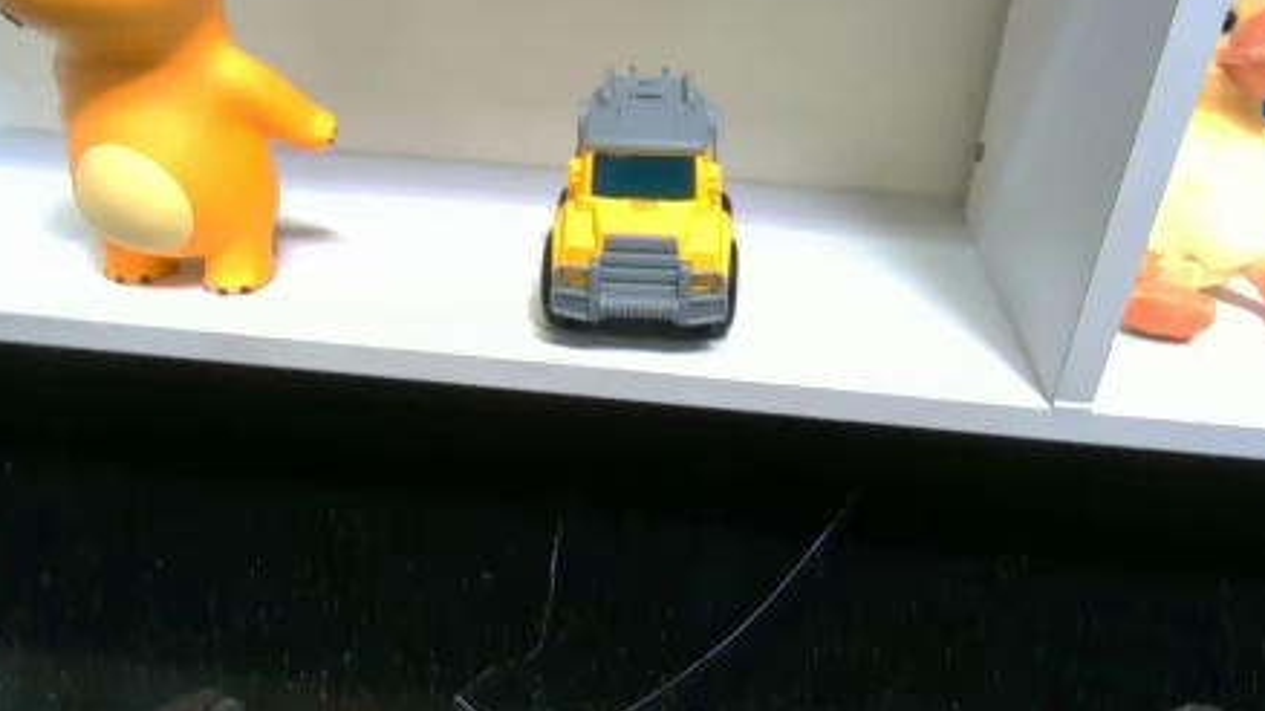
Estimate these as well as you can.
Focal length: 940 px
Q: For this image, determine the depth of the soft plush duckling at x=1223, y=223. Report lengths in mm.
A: About 332 millimetres.
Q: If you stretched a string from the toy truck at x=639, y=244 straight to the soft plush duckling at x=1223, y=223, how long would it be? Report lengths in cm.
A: About 21.4 centimetres.
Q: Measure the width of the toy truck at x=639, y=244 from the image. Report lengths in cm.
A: About 5.3 centimetres.
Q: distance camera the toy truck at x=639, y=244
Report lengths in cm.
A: About 28.6 centimetres.
